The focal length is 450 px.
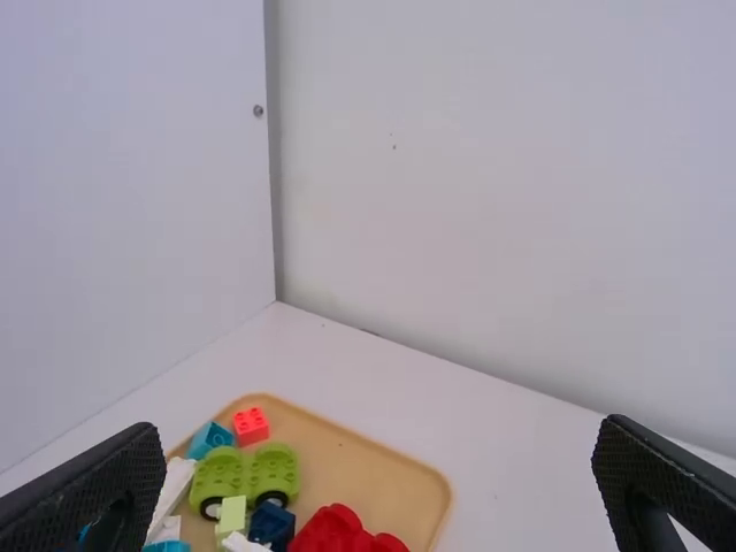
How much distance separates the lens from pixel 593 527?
41.6 centimetres

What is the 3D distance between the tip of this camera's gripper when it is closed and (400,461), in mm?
403

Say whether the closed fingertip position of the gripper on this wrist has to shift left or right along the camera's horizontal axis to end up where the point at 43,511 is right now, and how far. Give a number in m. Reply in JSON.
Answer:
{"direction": "left", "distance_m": 0.047}

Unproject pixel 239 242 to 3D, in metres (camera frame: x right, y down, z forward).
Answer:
(-0.201, -0.056, 0.654)

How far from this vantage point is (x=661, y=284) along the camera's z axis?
1.652ft

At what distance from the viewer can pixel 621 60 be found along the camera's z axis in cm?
45.1

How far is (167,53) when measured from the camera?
18.66 inches

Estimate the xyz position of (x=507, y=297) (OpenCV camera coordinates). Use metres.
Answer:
(0.173, 0.022, 0.599)

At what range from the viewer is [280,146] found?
69.2cm

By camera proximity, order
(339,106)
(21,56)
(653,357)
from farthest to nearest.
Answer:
(339,106)
(653,357)
(21,56)

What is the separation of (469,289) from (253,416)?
0.325 metres

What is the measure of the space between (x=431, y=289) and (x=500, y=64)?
0.301m

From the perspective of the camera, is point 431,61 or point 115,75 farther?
point 431,61

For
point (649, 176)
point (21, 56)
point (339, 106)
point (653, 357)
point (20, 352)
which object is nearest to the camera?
point (21, 56)

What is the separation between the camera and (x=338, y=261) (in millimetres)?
716

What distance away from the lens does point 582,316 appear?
1.835ft

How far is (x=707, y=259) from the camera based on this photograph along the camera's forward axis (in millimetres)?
474

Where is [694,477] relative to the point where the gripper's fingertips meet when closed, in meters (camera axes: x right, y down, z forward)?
(0.047, -0.005, -0.028)

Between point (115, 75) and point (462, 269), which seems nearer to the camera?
point (115, 75)

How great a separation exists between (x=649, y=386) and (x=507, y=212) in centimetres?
27.7

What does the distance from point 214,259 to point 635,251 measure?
0.527 m

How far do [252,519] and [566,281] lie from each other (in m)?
0.432

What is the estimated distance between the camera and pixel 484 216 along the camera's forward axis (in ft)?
1.891

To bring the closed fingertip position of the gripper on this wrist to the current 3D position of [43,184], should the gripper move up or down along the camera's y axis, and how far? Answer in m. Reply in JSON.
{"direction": "up", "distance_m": 0.120}

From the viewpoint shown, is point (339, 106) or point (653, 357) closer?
point (653, 357)

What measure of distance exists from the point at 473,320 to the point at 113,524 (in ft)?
1.918

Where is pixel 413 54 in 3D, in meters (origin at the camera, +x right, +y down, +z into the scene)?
(0.043, -0.277, 0.548)
